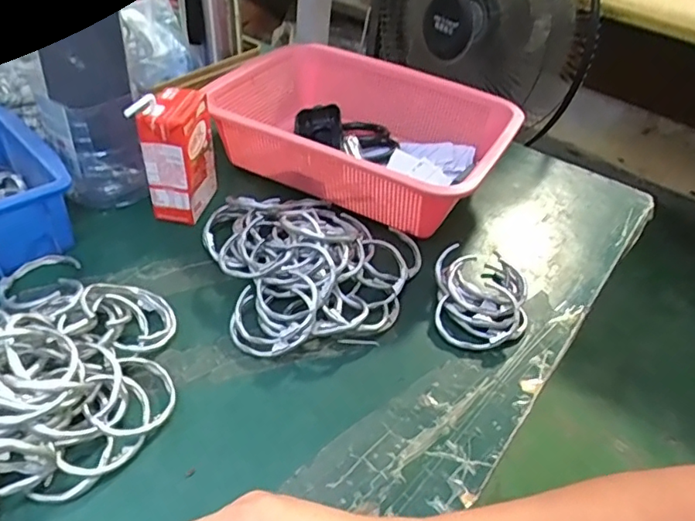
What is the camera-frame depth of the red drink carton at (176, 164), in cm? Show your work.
Opposite edges: (153, 94), (193, 224)
Actual size parallel to the image plane ≈ 12.9 cm
Apparent size = sqrt((193 - 153)^2 + (224 - 94)^2) = 136 px
Focal length ≈ 560 px
Distance from the camera = focal length * actual size / apparent size = 560 * 12.9 / 136 = 53.1 cm
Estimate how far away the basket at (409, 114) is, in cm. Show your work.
Opposite edges: (218, 78), (485, 178)
Actual size parallel to the image plane ≈ 31.2 cm
Apparent size = sqrt((485 - 218)^2 + (178 - 78)^2) = 285 px
Distance from the camera = focal length * actual size / apparent size = 560 * 31.2 / 285 = 61.3 cm
